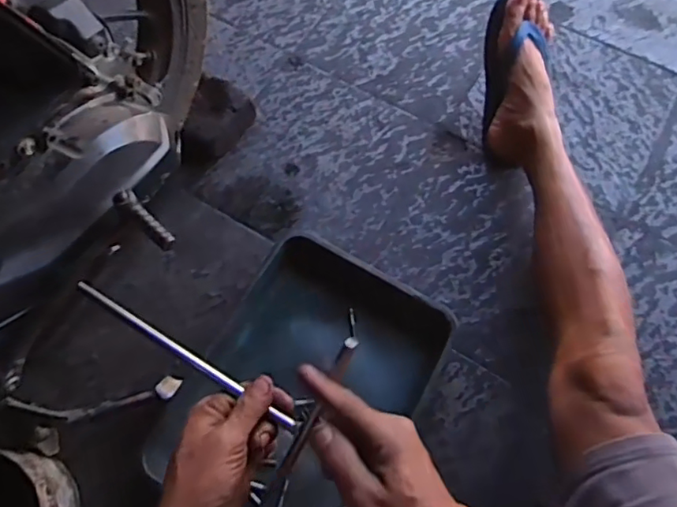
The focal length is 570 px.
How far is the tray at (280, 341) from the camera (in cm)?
73.1
